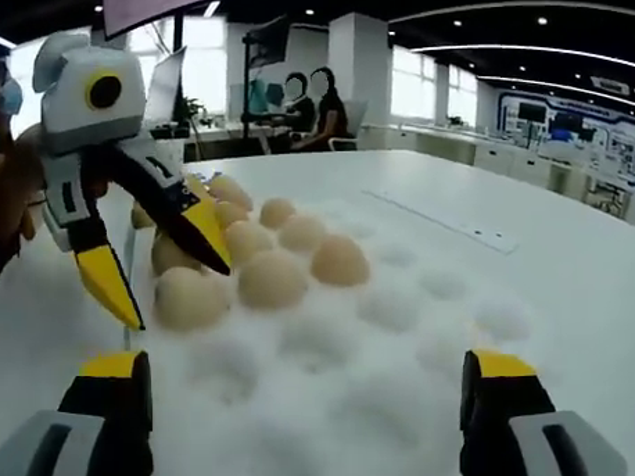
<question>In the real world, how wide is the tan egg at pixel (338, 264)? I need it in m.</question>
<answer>Just about 0.039 metres.</answer>
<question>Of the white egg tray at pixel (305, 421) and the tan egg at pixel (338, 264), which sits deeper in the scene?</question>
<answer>That's the tan egg.</answer>
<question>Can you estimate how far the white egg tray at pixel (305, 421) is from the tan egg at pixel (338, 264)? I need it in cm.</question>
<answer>Straight line: 11.3 centimetres.</answer>
